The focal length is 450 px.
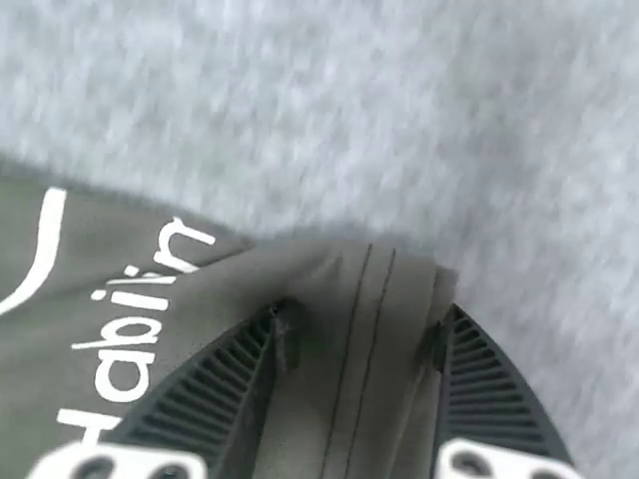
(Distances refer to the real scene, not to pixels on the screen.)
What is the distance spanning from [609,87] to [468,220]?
6.4 centimetres

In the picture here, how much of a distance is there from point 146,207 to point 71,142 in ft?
0.081

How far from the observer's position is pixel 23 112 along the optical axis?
4.51 inches

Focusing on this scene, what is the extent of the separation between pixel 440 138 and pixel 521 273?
0.047 metres

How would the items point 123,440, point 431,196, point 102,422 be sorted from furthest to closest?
point 431,196, point 102,422, point 123,440

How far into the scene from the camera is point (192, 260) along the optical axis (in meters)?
0.115

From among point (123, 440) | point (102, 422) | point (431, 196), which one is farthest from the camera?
point (431, 196)

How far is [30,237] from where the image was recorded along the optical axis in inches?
4.30

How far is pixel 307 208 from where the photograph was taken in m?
0.126

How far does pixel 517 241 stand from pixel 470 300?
2.3cm

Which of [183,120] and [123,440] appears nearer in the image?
[123,440]

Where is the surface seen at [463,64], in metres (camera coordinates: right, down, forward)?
(0.040, -0.052, 0.134)

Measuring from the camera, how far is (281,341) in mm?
116

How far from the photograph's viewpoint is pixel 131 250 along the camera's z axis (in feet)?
0.369

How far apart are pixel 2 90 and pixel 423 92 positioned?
0.112 metres

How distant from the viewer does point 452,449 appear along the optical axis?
0.074 m

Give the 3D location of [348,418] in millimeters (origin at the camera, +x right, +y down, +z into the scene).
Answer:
(5, 47, 120)

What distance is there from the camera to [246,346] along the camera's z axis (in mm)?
109

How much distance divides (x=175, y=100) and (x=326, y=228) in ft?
0.175

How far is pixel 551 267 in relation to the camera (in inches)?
5.38

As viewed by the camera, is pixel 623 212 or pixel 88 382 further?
pixel 623 212

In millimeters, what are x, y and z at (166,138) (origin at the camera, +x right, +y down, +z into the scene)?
(-43, -27, 120)
